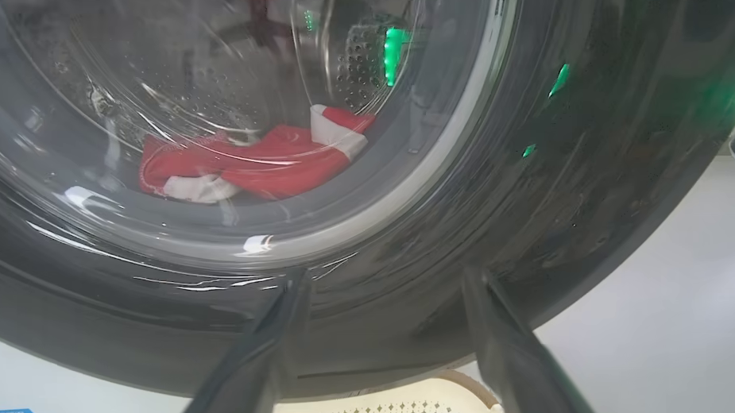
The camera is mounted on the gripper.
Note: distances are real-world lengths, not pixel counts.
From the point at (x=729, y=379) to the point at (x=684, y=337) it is 81 mm.
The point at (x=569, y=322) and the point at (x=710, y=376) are 202 mm apart.
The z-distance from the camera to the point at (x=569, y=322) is 605 mm.
